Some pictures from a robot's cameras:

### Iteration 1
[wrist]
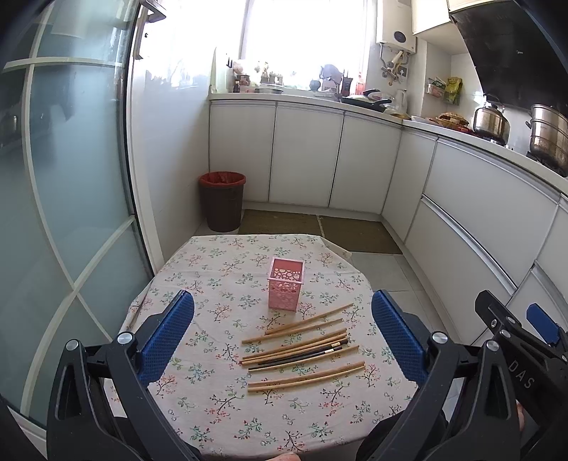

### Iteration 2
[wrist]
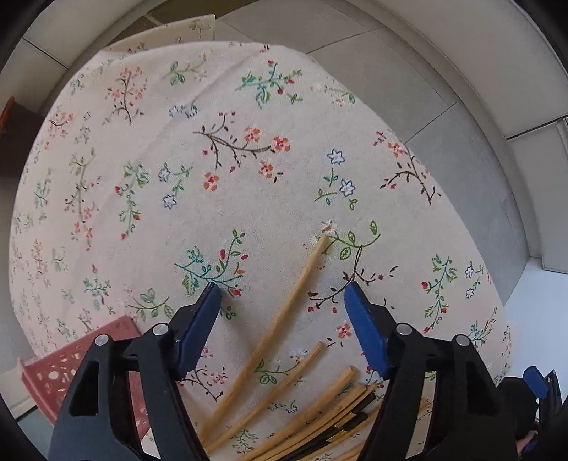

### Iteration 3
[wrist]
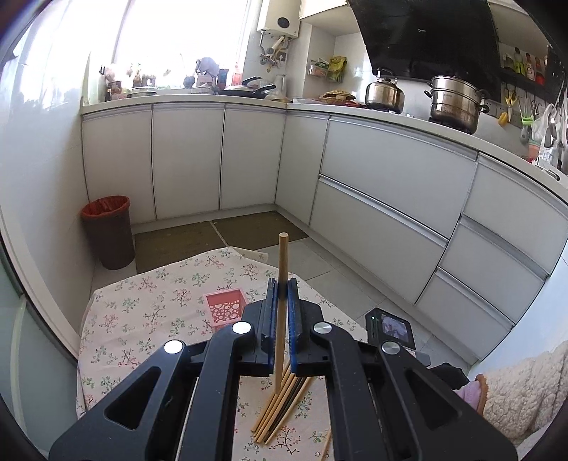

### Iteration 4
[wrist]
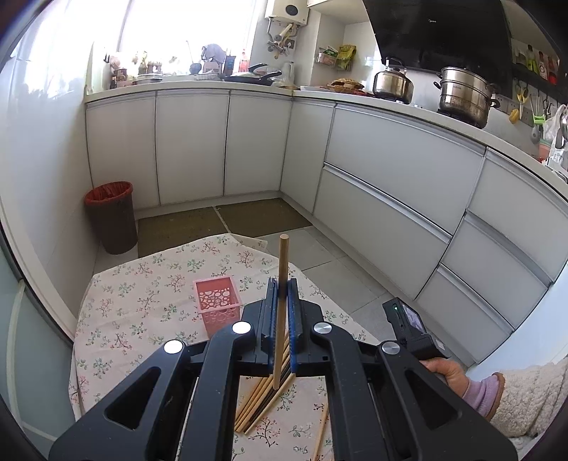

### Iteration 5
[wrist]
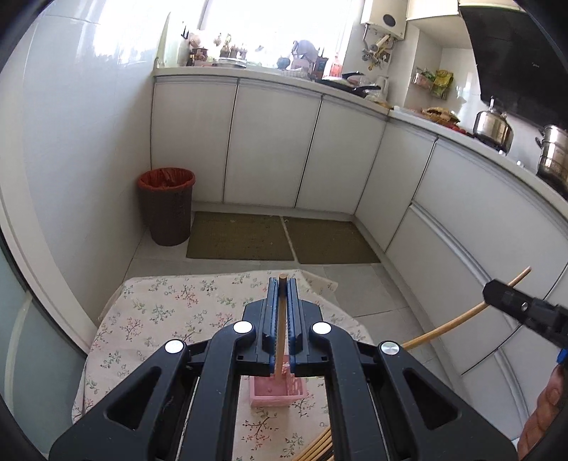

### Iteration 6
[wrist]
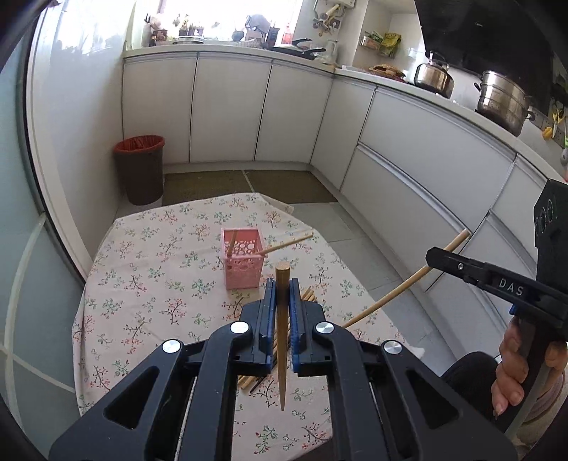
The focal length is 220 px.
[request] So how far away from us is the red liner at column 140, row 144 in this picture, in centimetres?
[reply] 88.0 centimeters
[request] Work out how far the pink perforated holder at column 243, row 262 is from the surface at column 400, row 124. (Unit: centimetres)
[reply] 85.4 centimeters
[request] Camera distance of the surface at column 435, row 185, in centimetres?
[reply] 66.5 centimeters
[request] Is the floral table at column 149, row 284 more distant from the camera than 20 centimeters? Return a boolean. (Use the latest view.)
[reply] True
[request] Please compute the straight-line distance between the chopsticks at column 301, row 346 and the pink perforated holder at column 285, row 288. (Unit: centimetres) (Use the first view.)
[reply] 13.1 centimeters
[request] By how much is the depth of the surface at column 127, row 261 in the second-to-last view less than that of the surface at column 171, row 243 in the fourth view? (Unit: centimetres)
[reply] 25.8 centimeters
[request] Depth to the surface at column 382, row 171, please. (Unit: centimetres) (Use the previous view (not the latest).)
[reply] 107.6 centimeters
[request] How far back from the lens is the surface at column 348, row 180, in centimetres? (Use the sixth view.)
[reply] 113.8 centimeters
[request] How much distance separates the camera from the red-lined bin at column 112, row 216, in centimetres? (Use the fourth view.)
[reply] 74.2 centimeters
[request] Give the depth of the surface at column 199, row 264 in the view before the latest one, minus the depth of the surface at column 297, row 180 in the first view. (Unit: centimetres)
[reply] -48.5 centimeters
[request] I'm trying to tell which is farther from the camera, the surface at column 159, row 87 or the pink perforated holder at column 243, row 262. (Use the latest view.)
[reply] The surface at column 159, row 87
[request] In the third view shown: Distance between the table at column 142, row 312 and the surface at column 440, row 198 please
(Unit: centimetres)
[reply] 94.3 centimeters
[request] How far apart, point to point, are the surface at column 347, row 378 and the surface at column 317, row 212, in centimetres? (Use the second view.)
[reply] 9.8 centimeters
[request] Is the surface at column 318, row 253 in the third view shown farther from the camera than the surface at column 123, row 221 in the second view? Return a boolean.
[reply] True
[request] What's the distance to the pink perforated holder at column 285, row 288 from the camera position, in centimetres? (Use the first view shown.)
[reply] 45.6 centimeters
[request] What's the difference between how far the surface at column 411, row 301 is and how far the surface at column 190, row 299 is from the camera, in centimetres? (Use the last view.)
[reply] 43.1 centimeters
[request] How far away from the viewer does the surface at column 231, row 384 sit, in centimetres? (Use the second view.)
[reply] 10.6 centimeters
